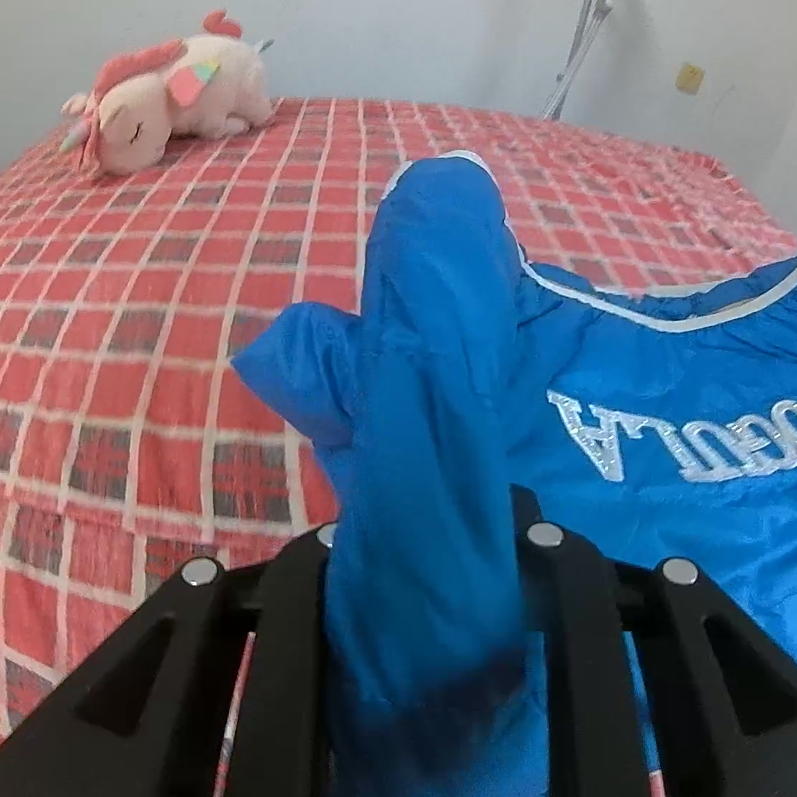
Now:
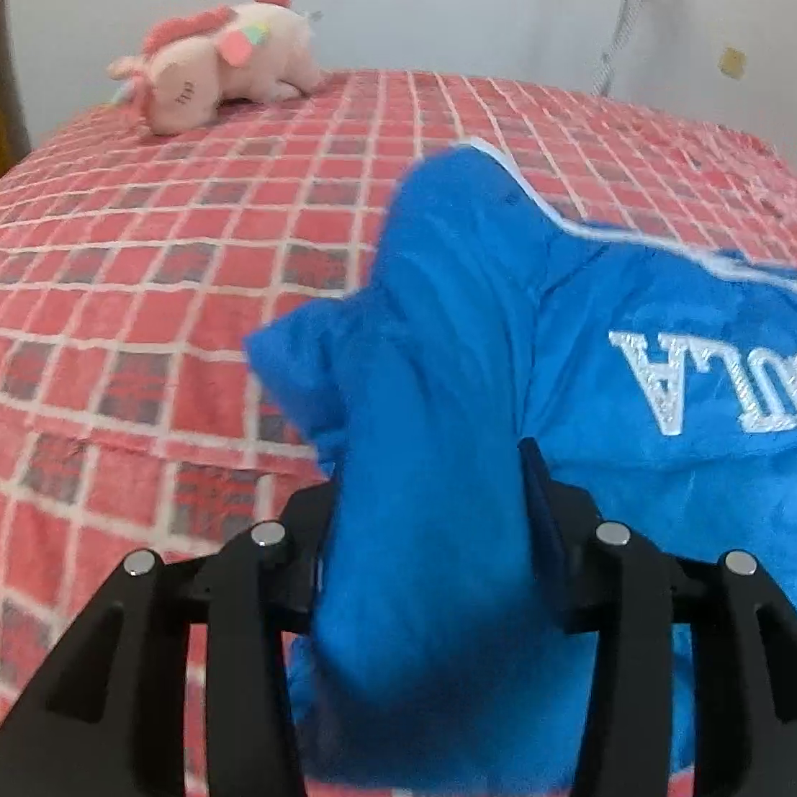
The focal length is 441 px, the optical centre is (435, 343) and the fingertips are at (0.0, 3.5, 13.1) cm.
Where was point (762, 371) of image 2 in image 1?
[699, 437]
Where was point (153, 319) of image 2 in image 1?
[112, 391]
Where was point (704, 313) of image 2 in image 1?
[637, 383]
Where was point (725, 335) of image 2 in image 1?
[657, 407]
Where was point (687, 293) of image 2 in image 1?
[622, 360]
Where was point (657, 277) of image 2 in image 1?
[594, 342]
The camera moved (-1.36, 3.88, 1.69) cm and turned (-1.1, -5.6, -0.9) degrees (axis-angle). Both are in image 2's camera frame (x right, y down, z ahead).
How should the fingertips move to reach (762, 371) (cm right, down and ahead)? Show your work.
In image 1: (699, 437)
Lens distortion: too large to triangulate
Depth ≈ 18.1 cm
Right of the camera ≈ 16.8 cm
Down from the camera ≈ 1.4 cm
From the fingertips = (right, down, depth) − fingertips = (16.8, 1.4, 18.1) − (0.0, 3.5, 13.1) = (16.8, -2.1, 5.0) cm
Would the fingertips close on that exact spot? no
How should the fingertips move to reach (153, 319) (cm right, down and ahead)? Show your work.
In image 1: (112, 391)
Lens distortion: too large to triangulate
Depth ≈ 23.3 cm
Right of the camera ≈ -17.5 cm
Down from the camera ≈ -1.5 cm
From the fingertips = (right, down, depth) − fingertips = (-17.5, -1.5, 23.3) − (0.0, 3.5, 13.1) = (-17.5, -5.0, 10.2) cm
Would the fingertips close on that exact spot? no
